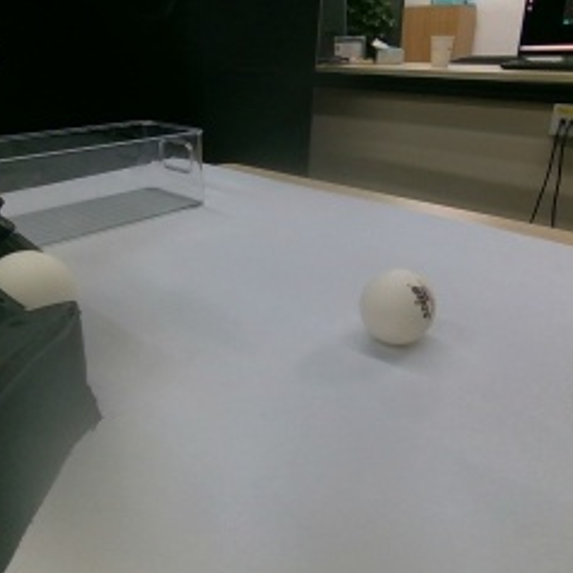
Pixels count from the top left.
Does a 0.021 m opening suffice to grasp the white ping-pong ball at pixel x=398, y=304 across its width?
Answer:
no
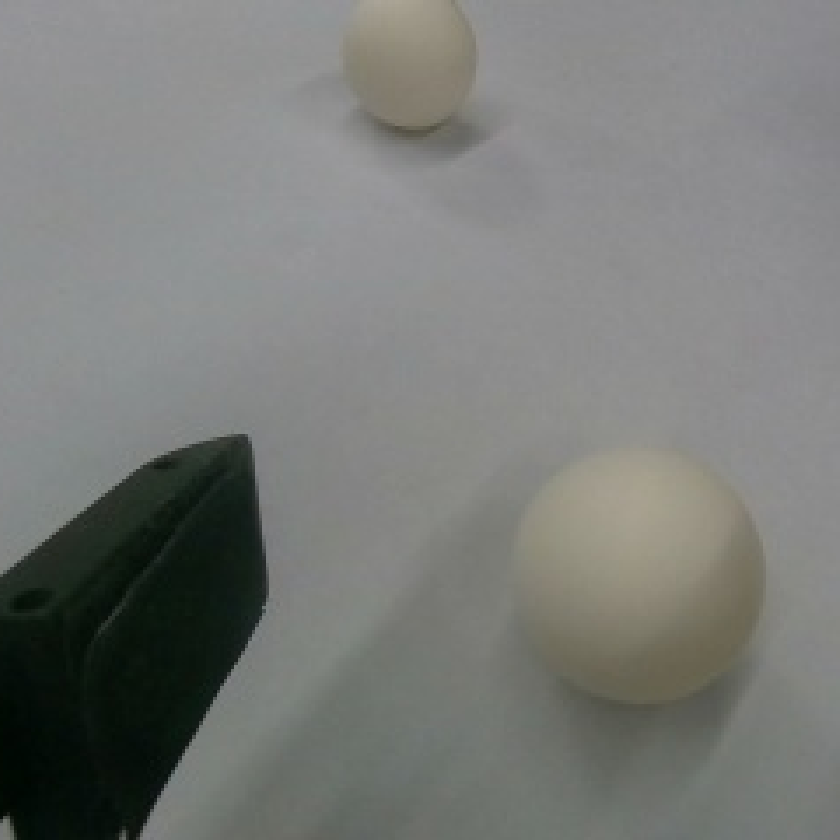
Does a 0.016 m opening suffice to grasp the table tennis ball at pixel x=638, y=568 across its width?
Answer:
no
